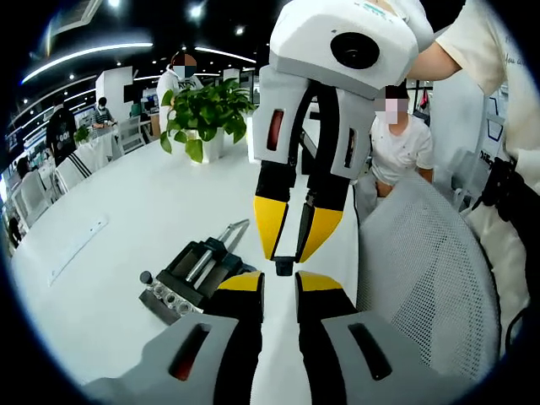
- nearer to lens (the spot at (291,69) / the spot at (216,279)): the spot at (291,69)
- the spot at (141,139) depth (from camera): 219.9 centimeters
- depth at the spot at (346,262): 27.6 centimeters
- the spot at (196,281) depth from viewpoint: 20.7 centimeters
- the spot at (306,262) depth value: 27.8 centimeters
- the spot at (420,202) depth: 21.6 centimeters
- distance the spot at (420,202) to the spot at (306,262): 21.5 centimeters
